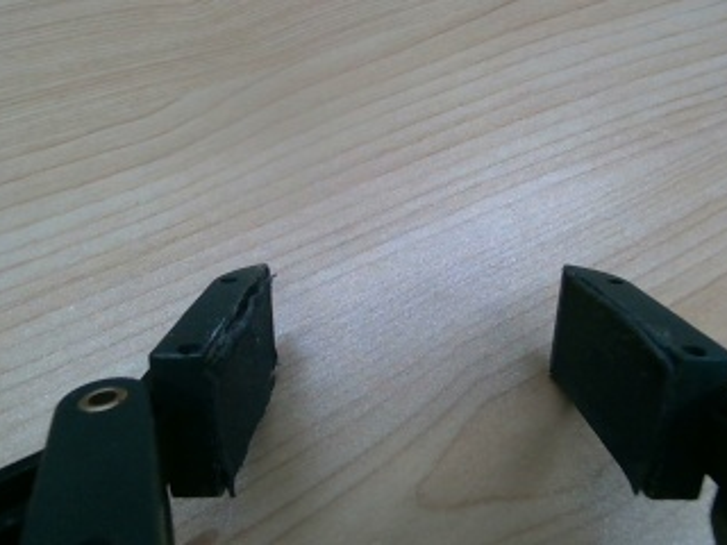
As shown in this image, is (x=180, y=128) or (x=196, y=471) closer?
(x=196, y=471)

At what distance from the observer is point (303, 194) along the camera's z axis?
131 mm

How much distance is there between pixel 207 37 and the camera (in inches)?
6.51

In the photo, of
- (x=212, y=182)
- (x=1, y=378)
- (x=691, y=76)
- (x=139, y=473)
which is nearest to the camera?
(x=139, y=473)

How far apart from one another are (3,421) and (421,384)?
0.09 meters

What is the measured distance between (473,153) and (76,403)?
0.11 metres

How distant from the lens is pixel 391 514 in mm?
92

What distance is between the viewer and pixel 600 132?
0.14 metres

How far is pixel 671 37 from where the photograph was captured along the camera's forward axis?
0.16 meters

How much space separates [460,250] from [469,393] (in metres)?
0.04

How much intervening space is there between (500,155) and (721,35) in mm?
99

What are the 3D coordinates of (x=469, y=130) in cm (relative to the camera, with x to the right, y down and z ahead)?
(3.1, -4.1, 14.2)

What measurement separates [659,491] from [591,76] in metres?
0.13

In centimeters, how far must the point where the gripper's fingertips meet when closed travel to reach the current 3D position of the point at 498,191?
4.2

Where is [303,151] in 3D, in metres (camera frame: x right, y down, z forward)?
(-0.017, -0.034, 0.139)

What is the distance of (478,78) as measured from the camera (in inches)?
6.06

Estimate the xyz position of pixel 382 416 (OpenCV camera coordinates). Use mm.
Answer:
(4, 30, 101)

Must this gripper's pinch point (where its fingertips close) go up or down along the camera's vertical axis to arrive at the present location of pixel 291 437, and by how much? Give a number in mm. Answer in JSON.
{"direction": "down", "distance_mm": 26}

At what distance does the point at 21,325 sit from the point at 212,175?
58mm

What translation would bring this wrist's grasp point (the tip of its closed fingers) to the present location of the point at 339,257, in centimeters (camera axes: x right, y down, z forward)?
(-1.6, -1.1, 0.7)

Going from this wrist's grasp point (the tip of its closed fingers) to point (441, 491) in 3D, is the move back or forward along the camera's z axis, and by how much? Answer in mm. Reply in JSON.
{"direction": "back", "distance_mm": 19}

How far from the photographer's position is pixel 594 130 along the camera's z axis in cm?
14.2

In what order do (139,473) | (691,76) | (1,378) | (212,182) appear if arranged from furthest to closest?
(691,76) > (212,182) > (1,378) > (139,473)

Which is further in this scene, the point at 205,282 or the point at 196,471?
the point at 205,282

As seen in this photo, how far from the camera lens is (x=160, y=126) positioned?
144mm

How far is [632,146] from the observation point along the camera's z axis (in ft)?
0.46

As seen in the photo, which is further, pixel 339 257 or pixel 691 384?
pixel 339 257
